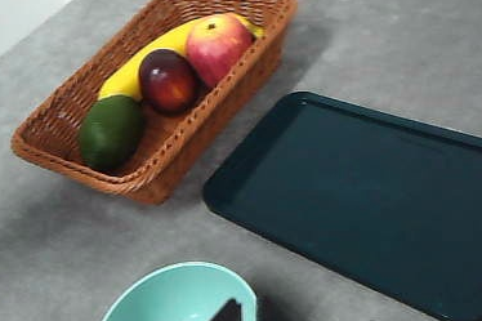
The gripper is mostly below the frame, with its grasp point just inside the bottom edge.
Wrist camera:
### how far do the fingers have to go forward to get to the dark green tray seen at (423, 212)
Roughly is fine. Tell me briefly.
Something like 316 millimeters.

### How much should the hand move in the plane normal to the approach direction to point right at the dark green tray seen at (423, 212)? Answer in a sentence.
Go 140 millimeters to the right and 121 millimeters down.

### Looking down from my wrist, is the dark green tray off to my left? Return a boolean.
False

